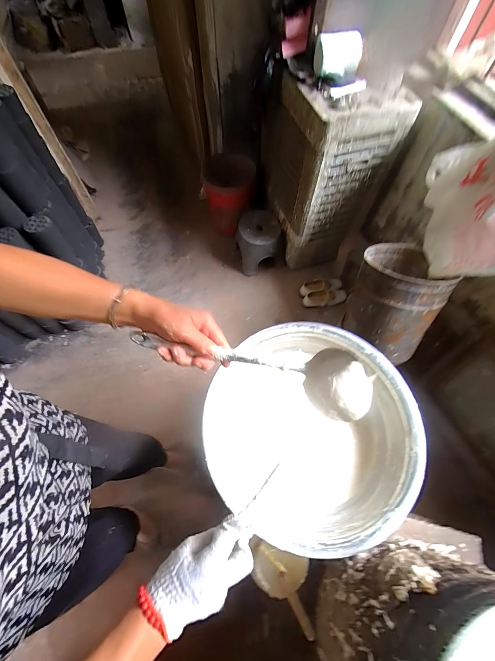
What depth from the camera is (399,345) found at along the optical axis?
0.952 metres

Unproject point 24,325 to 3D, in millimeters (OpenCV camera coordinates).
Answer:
(-1172, -25, 1438)

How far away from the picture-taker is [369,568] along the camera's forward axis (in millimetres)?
598

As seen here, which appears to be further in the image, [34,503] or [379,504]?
[379,504]

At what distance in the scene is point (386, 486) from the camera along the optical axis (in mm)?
657

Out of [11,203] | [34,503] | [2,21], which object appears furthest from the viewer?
[2,21]

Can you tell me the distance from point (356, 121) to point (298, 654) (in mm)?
1876

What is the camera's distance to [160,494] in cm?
112.2

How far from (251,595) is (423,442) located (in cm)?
91.9

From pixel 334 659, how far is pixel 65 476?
2.111ft

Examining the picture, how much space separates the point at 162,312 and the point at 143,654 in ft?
1.254

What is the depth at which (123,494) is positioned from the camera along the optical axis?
1.132 metres

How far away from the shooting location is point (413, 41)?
1075 millimetres

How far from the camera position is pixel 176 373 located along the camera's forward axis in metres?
1.356

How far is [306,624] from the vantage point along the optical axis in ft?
1.959

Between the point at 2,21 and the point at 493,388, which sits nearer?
the point at 493,388

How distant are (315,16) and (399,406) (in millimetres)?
1323

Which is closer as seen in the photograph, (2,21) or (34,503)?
(34,503)

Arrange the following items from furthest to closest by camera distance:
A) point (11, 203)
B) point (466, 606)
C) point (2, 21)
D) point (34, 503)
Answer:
point (2, 21) > point (11, 203) > point (466, 606) > point (34, 503)

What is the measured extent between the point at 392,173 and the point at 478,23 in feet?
1.816

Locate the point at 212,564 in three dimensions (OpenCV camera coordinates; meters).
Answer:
(-0.043, 0.282, 0.331)

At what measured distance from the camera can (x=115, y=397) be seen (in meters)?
1.329

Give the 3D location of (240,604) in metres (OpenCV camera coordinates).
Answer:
(-0.027, 1.019, 1.020)
